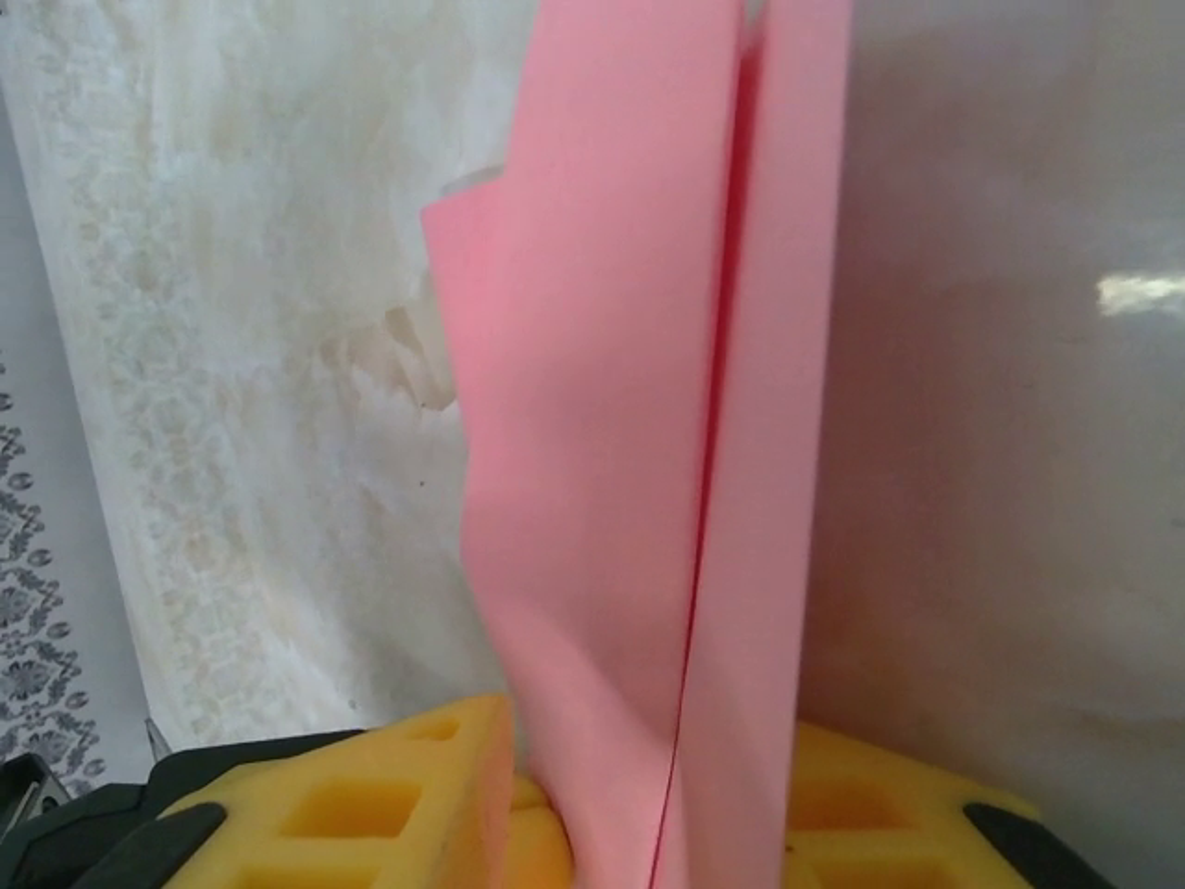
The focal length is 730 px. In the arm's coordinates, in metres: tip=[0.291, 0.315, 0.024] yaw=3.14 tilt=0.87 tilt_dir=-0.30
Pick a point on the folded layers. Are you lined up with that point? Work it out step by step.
Folded layers: at (630, 463)
Going straight down, the gripper lands at: (622, 714)
Offset right in the picture ≈ 0.002 m
Offset up in the picture ≈ 0.034 m
Picture right, in the arm's axes = (cos(yaw), sin(yaw)) = (cos(3.14), sin(3.14)) = (-1.000, 0.002)
Picture up, in the arm's axes = (-sin(yaw), cos(yaw)) = (-0.002, -1.000)
Move = offset right * picture right + offset up * picture up = 0.002 * (-1.000, 0.002) + 0.034 * (-0.002, -1.000) = (-0.002, -0.034) m
Target = tip + move = (0.291, 0.315) + (-0.002, -0.034) = (0.289, 0.281) m
Distance to move = sqrt((-0.002)^2 + (-0.034)^2) = 0.034 m
Lined up (within 0.02 m)? 0.034 >= 0.02, so no
